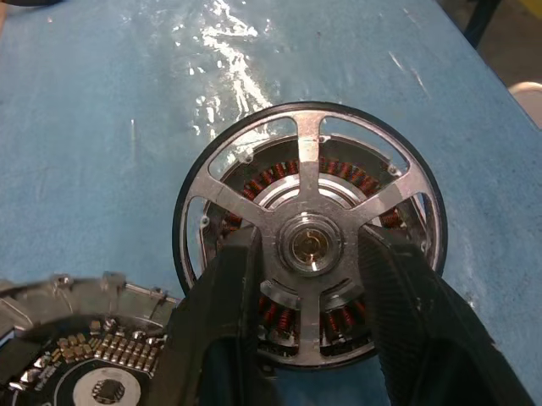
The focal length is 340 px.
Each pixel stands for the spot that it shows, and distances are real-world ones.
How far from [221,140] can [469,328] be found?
0.082m

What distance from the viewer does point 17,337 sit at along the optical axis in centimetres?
10.1

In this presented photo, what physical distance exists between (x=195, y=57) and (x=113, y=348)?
204 mm

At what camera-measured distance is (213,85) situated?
22.6 cm

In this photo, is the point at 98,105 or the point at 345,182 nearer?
the point at 345,182

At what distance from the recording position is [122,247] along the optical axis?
0.588ft

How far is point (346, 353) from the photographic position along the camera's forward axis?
0.345 feet

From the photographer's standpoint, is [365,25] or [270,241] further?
[365,25]

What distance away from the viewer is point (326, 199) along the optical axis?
100 millimetres

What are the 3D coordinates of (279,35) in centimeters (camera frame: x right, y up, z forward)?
(0.5, 12.4, 24.1)

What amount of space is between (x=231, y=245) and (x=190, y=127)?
147 millimetres

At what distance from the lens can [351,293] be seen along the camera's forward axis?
10.5cm

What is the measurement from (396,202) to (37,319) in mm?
118

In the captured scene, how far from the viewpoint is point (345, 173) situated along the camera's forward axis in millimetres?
109

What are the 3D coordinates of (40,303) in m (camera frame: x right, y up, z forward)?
(-0.074, -0.031, 0.105)

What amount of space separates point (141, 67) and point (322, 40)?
0.133 meters

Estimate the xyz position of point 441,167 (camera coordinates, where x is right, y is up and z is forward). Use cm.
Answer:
(9.1, 2.0, 17.9)

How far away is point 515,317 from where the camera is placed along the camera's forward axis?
14.2cm

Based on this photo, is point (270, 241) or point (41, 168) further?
point (41, 168)

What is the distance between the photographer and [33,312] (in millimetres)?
104

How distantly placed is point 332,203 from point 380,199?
15mm
